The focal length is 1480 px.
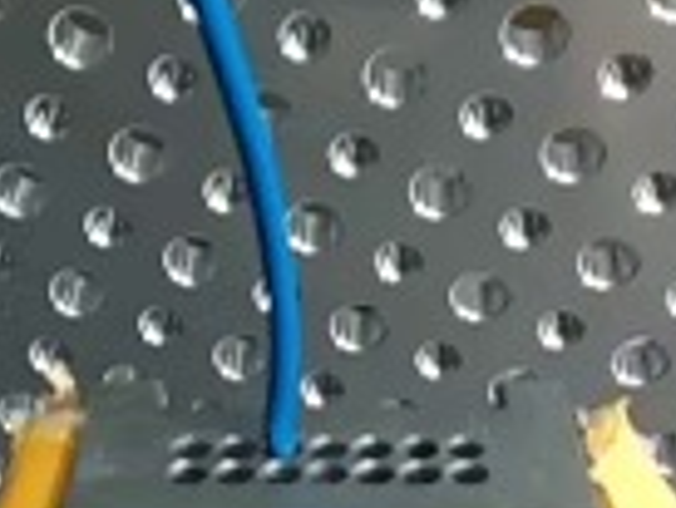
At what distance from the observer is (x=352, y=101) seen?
21.2 cm

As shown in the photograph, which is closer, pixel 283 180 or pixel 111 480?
pixel 111 480

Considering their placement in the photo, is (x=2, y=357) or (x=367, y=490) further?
(x=2, y=357)

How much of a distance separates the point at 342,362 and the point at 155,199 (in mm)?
42

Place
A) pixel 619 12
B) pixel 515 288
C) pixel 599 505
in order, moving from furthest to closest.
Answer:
pixel 515 288 → pixel 619 12 → pixel 599 505

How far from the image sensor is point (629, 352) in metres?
0.237

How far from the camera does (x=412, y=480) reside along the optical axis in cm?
11.9

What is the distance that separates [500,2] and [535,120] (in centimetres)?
1.9

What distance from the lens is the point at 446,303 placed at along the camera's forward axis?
0.759ft

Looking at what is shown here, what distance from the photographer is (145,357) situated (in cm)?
24.1

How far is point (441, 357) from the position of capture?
24.2 centimetres

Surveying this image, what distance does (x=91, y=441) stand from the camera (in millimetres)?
122

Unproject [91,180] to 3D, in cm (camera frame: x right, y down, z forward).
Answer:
(-3.7, -1.1, 22.2)

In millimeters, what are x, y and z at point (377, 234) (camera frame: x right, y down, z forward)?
(6, -3, 225)

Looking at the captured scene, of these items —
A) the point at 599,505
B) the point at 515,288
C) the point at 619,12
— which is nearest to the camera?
the point at 599,505

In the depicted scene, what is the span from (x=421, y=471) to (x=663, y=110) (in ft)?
0.350

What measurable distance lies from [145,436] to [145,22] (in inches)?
3.82

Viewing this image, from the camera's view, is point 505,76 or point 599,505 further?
point 505,76

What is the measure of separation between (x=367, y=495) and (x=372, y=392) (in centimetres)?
12.8

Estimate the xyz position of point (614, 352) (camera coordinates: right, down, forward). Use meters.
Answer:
(0.044, 0.016, 0.235)

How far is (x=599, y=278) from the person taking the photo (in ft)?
0.753

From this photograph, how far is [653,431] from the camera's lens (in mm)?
244

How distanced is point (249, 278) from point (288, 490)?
0.116 metres
